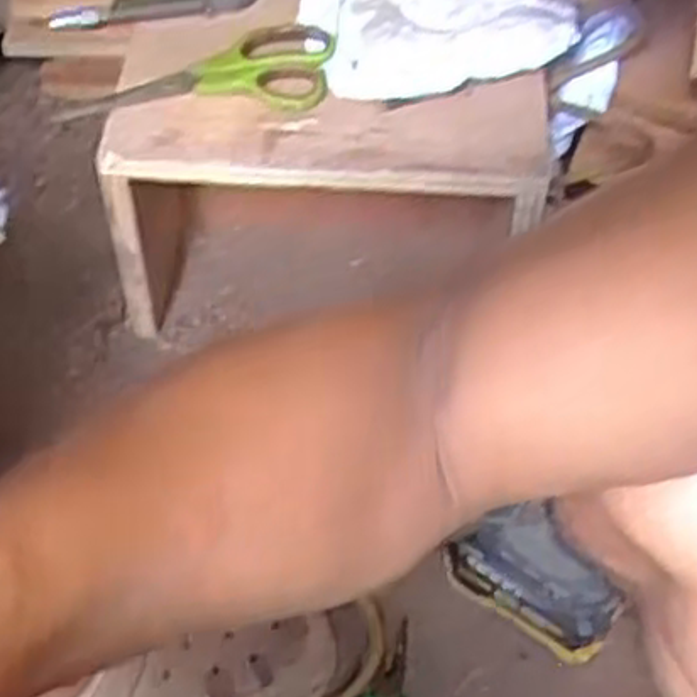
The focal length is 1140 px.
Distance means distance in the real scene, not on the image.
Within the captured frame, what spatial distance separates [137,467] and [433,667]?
1.578 feet

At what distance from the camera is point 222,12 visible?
2.759 ft

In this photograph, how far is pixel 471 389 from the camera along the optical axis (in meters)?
0.33

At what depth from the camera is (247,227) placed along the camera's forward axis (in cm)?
89.8

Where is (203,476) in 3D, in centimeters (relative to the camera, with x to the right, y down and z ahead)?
(-3.6, 3.2, 28.4)

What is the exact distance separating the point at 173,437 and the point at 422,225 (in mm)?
731

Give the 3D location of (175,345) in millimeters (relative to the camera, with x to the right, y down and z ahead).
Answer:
(-142, -2, 928)

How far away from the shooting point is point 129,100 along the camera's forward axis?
0.77m

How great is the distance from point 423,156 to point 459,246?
0.24 metres

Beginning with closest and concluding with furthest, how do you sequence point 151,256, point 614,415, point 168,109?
1. point 614,415
2. point 168,109
3. point 151,256

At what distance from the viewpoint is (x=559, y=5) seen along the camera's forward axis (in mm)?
853

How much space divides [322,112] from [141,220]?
15.1 cm

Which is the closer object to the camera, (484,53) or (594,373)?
(594,373)

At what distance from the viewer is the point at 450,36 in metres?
0.81

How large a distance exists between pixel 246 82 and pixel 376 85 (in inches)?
3.59

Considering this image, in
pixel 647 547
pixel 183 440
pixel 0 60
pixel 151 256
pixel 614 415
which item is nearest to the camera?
pixel 183 440

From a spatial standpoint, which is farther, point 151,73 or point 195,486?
point 151,73

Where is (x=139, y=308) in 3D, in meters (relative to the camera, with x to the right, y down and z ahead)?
(-0.165, -0.031, 0.894)

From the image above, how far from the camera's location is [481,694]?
0.70 meters

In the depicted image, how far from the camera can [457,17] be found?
83.4 cm

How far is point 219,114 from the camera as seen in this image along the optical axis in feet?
2.54
